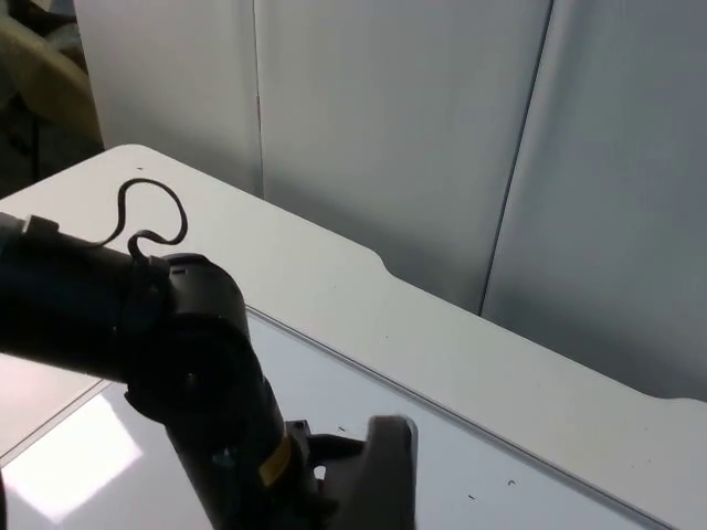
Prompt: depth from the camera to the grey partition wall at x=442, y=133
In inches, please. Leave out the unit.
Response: 30.9

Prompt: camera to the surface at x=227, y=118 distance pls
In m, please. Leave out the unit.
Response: 1.003

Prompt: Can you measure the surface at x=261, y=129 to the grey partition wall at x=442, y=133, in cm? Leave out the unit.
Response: 30.2

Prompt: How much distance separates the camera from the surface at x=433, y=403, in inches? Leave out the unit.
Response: 27.8

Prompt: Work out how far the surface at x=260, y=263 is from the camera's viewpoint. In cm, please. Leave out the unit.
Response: 87.5

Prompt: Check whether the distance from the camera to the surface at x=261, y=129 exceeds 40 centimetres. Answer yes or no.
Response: yes

